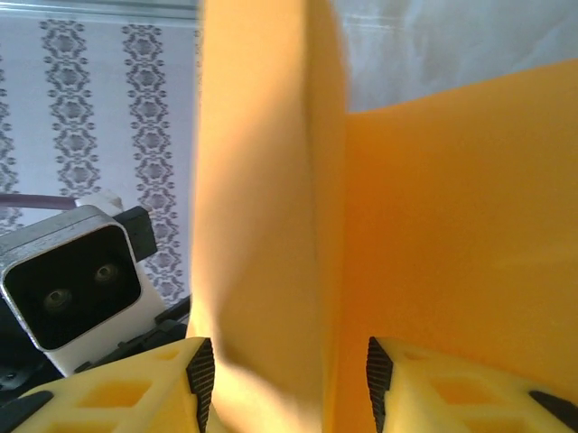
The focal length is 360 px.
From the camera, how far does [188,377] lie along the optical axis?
73mm

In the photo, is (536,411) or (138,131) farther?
(138,131)

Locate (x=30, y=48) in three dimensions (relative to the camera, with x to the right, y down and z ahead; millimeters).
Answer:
(-461, -307, 626)

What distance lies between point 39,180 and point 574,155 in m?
0.766

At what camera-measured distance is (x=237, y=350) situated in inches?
3.86

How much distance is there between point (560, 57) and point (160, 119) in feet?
2.224

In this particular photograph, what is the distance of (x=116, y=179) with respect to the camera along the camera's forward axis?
0.681m

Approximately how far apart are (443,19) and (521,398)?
19.5 centimetres

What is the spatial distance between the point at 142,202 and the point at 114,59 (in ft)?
0.901

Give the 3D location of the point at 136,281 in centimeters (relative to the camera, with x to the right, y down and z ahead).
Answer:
(-6.8, 2.7, 15.7)

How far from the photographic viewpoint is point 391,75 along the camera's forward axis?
242 mm

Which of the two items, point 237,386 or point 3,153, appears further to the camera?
point 3,153

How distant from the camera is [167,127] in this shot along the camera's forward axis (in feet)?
2.293

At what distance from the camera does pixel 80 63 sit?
2.129 feet

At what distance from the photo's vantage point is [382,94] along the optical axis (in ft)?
0.837

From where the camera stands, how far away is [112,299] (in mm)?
150

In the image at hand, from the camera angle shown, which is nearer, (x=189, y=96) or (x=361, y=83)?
(x=361, y=83)
